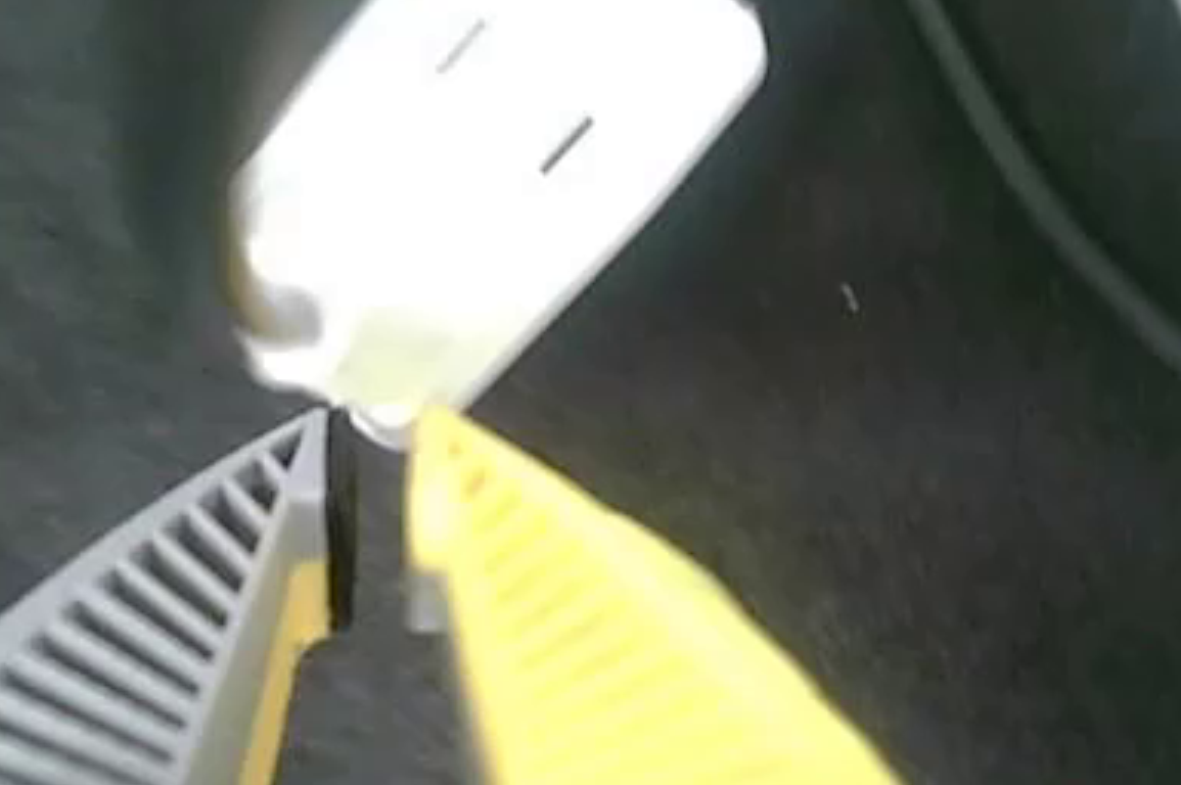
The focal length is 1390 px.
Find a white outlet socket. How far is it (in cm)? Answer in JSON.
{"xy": [510, 139], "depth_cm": 11.8}
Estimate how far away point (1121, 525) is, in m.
0.138
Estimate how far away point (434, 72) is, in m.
0.119
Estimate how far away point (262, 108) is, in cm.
14.0
